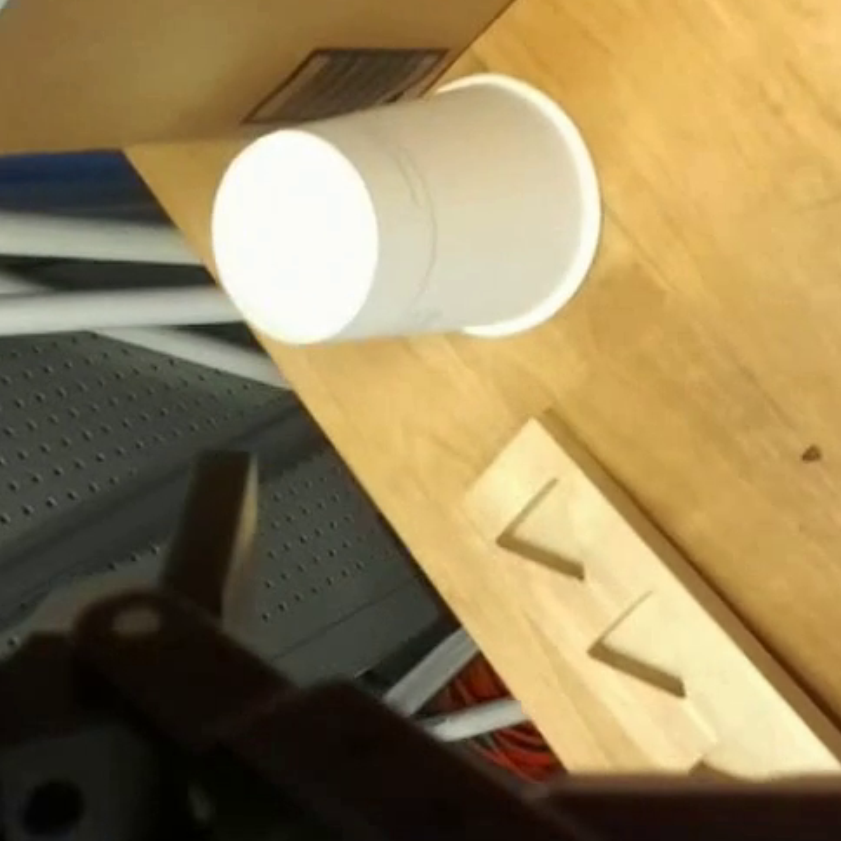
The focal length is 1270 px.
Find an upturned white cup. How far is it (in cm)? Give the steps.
Position in the image: (424, 209)
Opposite edges: (372, 109), (434, 334)
Size in pixels = √((434 - 372)² + (334 - 109)²) = 233 px
Actual size ≈ 7.1 cm
Distance = focal length · actual size / size in pixels = 1270 · 7.1 / 233 = 38.7 cm
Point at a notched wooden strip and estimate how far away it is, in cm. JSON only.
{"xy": [659, 615], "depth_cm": 41.7}
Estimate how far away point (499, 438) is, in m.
0.458
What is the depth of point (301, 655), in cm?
115.9
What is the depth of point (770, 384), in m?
0.395
